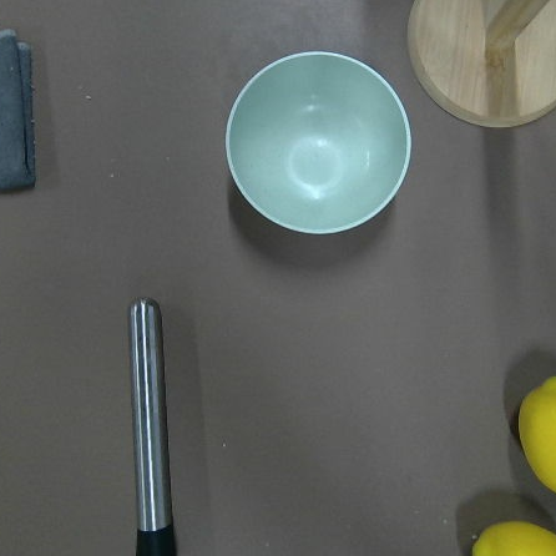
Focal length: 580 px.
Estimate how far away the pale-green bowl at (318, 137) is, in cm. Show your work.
Real size ≈ 13.3 cm
Edges: (253, 77), (383, 207)
Size in the image = √((383 − 253)² + (207 − 77)²) = 184 px
Depth = focal length × real size ÷ size in the image = 580 × 13.3 ÷ 184 = 41.9 cm
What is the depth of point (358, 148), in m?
0.460
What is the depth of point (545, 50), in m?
0.475
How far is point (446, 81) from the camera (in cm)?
47.0
